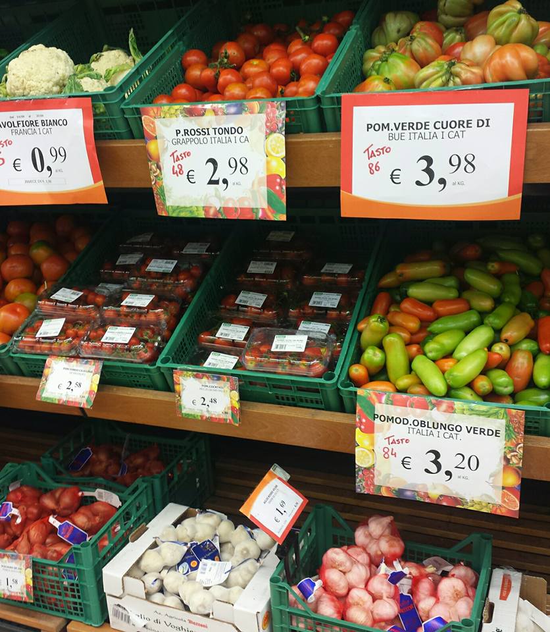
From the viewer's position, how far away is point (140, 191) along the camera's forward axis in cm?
200

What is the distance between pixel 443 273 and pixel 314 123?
0.60 meters

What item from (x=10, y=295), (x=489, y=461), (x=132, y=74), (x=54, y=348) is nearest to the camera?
(x=489, y=461)

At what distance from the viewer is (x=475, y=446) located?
120cm

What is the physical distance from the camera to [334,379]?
1.35m

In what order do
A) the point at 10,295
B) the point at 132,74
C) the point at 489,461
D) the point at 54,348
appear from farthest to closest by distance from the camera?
1. the point at 10,295
2. the point at 54,348
3. the point at 132,74
4. the point at 489,461

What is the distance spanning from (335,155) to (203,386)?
60 centimetres

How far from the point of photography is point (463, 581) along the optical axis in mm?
1363

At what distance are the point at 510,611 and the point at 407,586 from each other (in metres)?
0.22

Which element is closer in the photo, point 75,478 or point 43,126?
point 43,126

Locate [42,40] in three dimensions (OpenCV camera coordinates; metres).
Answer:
(-0.67, -0.79, 1.80)

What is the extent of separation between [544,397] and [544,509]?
659mm

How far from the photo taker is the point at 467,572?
1385 millimetres

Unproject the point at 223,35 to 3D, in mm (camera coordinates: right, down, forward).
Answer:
(-151, -822, 1846)

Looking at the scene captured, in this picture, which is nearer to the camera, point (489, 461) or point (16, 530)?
point (489, 461)

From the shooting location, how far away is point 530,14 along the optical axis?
5.28 feet

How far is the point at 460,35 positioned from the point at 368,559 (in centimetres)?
122

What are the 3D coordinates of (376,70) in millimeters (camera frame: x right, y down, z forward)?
(223, -538, 1383)

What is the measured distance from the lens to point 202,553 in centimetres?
154

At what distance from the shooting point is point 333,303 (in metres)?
1.71

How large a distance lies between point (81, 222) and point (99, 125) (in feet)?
2.95

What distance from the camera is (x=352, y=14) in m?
1.68

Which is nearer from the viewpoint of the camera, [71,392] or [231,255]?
[71,392]
